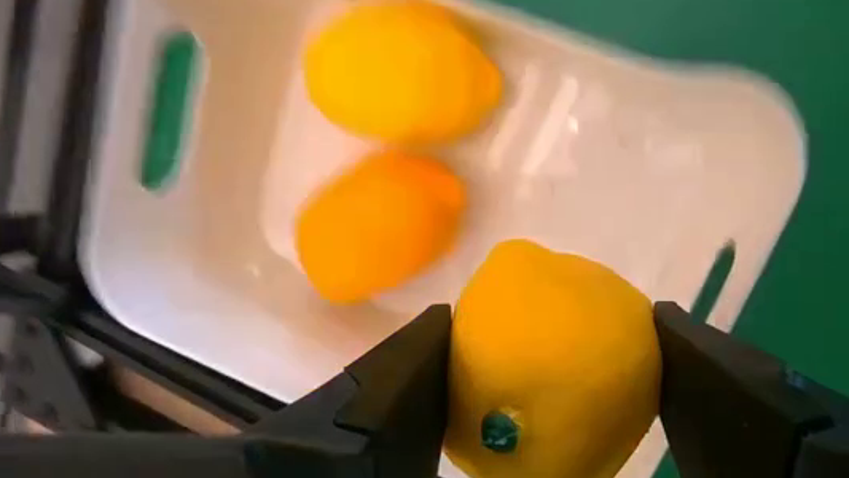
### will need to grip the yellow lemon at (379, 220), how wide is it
45 millimeters

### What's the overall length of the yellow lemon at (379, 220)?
66 millimeters

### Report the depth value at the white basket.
208 millimeters

